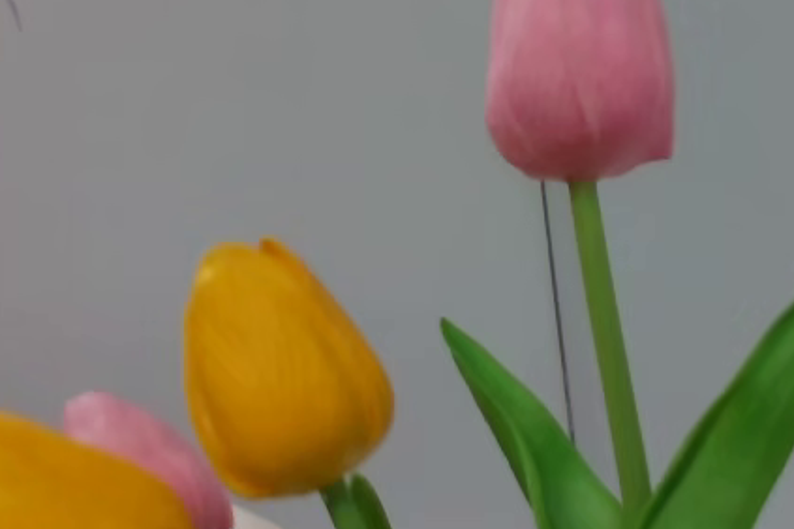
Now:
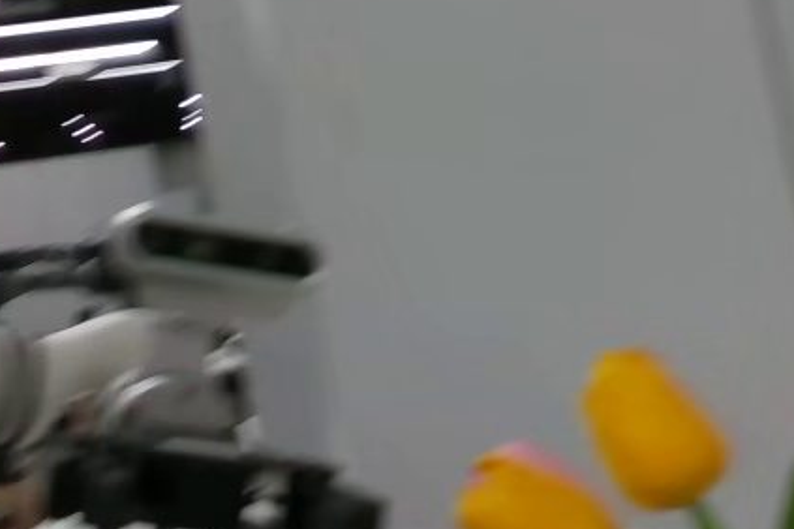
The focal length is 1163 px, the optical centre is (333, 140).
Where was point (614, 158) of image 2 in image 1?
[334, 79]
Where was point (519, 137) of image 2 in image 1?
[226, 47]
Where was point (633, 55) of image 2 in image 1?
out of view
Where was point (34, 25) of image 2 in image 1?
out of view
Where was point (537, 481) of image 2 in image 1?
[50, 457]
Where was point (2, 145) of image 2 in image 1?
out of view
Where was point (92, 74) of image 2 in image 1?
out of view
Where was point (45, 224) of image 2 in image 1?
out of view
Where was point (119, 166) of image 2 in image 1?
out of view
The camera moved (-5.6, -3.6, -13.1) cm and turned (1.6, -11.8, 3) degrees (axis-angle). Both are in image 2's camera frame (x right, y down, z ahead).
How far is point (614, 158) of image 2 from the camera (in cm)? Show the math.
In image 1: (334, 79)
Lens distortion: small
With the camera's turn undone = (334, 79) rotated by (-1.6, 11.8, -3) degrees = (574, 104)
Disparity in y = 104 - 158 = -54 px
Pixels from centre = 104 - 140 = -36 px
Depth = (focal length * move down - pixels from centre * move ahead) / disparity = (1163 * (-3.6) - (-36) * (-13.1)) / (-54) = (-4186.8 - 471.6) / (-54) = -4658.4 / (-54) = 86.3 cm
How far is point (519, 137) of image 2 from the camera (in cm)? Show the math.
In image 1: (226, 47)
Lens distortion: small
With the camera's turn undone = (226, 47) rotated by (-1.6, 11.8, -3) degrees = (462, 79)
Disparity in y = 79 - 137 = -58 px
Pixels from centre = 79 - 140 = -61 px
Depth = (focal length * move down - pixels from centre * move ahead) / disparity = (1163 * (-3.6) - (-61) * (-13.1)) / (-58) = (-4186.8 - 799.1) / (-58) = -4985.9 / (-58) = 86.0 cm
